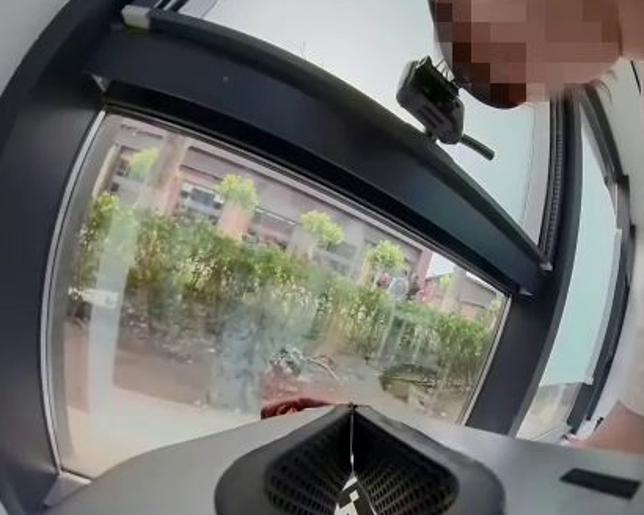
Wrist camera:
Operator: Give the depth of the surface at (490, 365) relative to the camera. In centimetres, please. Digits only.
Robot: 47.0
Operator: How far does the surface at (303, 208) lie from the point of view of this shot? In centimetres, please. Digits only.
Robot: 34.7
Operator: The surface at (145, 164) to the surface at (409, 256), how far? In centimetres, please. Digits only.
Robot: 42.7
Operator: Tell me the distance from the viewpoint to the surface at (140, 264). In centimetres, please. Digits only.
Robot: 28.9
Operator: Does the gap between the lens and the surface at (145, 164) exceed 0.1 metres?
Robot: Yes.
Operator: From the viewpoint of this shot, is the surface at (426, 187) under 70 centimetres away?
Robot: Yes.
